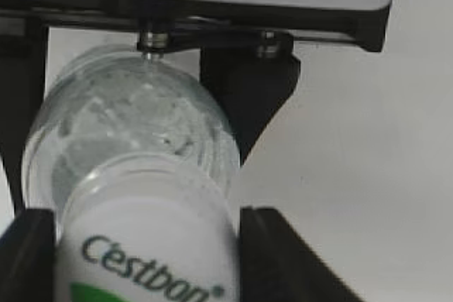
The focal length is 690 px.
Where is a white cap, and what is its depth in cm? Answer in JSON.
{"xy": [147, 277], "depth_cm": 10.5}
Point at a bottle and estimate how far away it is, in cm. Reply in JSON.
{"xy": [144, 244], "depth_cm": 10.5}
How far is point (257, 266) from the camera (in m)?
0.102
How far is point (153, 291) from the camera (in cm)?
10.6
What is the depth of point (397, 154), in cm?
29.3
